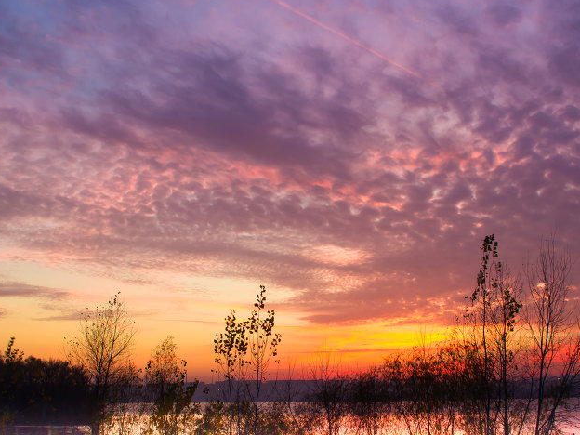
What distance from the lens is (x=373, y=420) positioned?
19.9m

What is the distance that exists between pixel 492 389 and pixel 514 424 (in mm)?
1242

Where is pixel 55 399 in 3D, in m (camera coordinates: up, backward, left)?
(-18.27, -56.90, 23.46)

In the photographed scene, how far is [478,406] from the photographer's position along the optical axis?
57.3 feet

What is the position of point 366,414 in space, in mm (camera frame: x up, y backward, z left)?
(-7017, -20133, -2722)

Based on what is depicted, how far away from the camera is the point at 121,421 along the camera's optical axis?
52.5 feet

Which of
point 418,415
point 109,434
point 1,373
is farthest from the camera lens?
point 1,373

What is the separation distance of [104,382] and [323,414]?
17.6 metres

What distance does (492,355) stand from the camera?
17636mm

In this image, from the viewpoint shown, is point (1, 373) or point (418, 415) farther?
point (1, 373)

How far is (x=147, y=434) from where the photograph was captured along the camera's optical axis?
47.3 ft

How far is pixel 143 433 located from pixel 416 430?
880cm

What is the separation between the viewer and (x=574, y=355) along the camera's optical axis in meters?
17.8

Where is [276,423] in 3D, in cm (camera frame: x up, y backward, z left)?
(-640, -1753, 42)

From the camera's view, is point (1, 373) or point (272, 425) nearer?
point (272, 425)

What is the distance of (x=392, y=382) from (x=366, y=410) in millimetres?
1389

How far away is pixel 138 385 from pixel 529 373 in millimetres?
19197

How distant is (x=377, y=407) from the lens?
20.1 metres

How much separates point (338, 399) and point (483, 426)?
5.20 meters

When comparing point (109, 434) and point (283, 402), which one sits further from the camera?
point (283, 402)

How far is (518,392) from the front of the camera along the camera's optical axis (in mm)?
17418

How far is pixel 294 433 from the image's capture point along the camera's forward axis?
58.1 feet

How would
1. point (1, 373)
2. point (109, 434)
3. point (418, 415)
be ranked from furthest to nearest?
1. point (1, 373)
2. point (418, 415)
3. point (109, 434)
